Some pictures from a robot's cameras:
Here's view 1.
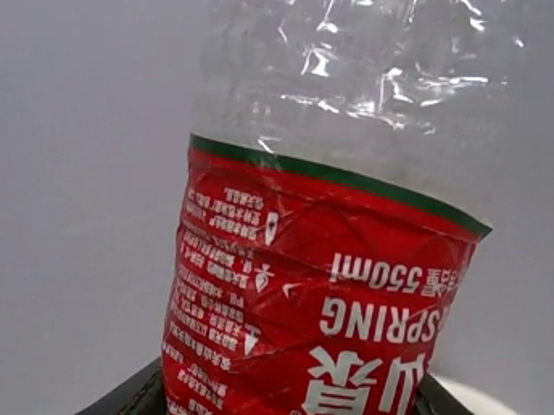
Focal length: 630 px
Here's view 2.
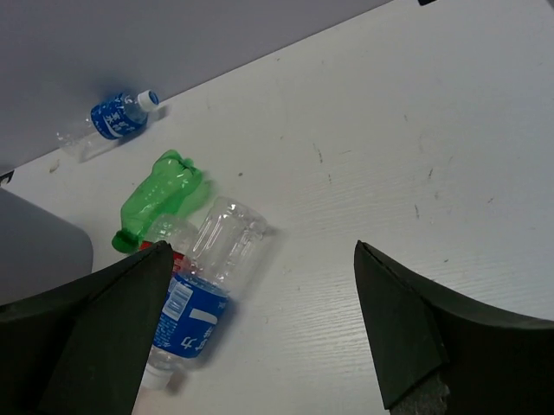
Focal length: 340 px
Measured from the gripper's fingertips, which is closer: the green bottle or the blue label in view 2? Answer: blue label
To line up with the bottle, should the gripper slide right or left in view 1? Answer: right
